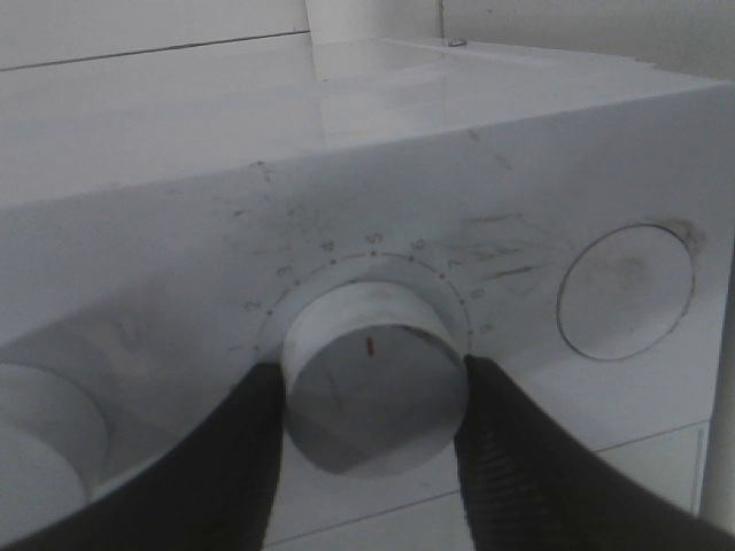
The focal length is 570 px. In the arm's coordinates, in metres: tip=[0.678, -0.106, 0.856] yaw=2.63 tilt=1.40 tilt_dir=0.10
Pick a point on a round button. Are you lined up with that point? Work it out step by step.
Round button: pixel (626, 290)
Going straight down, the gripper lands at: (369, 404)
Gap right in the picture ≈ -0.014 m, ignoring height (the point only appears right of the landing spot because of the viewpoint)
Gap up in the picture ≈ 0.002 m
Picture right, in the arm's axes = (cos(yaw), sin(yaw)) = (cos(2.63), sin(2.63)) = (-0.872, 0.490)
Picture up, in the arm's axes = (-sin(yaw), cos(yaw)) = (-0.490, -0.872)
Move = gap right × picture right + gap up × picture up = -0.014 × (-0.872, 0.490) + 0.002 × (-0.490, -0.872) = (0.011, -0.009) m
Target = tip + move = (0.678, -0.106) + (0.011, -0.009) = (0.689, -0.115) m
Length of the move = √(0.011² + (-0.009)²) = 0.014 m
Lined up (within 0.02 m)? 0.014 < 0.02, so yes
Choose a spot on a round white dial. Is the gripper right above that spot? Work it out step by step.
Round white dial: pixel (379, 414)
Going straight down, the gripper lands at: (369, 404)
Gap right in the picture ≈ 0.006 m
Gap up in the picture ≈ 0.010 m
Picture right, in the arm's axes = (cos(yaw), sin(yaw)) = (cos(2.63), sin(2.63)) = (-0.872, 0.490)
Picture up, in the arm's axes = (-sin(yaw), cos(yaw)) = (-0.490, -0.872)
Move = gap right × picture right + gap up × picture up = 0.006 × (-0.872, 0.490) + 0.010 × (-0.490, -0.872) = (-0.010, -0.006) m
Target = tip + move = (0.678, -0.106) + (-0.010, -0.006) = (0.668, -0.112) m
Length of the move = √((-0.010)² + (-0.006)²) = 0.012 m
Lined up (within 0.02 m)? 0.012 < 0.02, so yes
